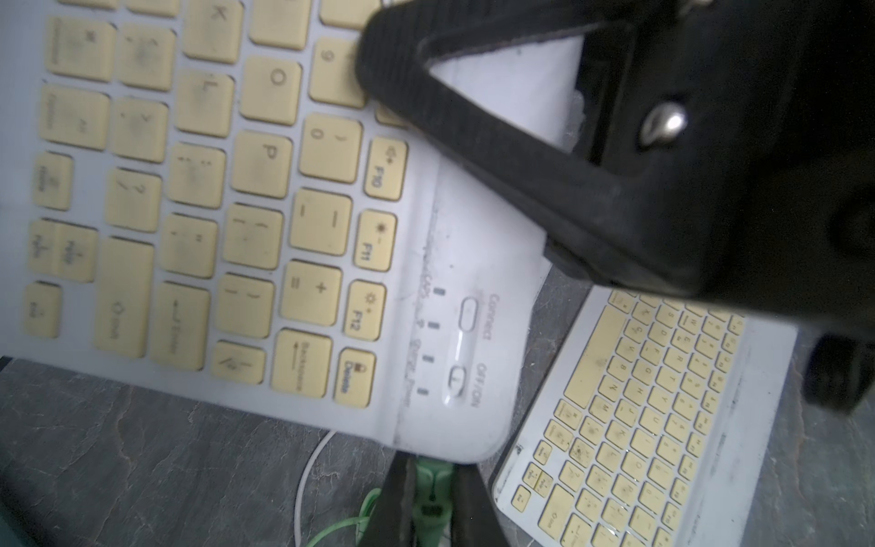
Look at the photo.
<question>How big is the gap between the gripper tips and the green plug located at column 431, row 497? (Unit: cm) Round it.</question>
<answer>The gap is 2cm.</answer>
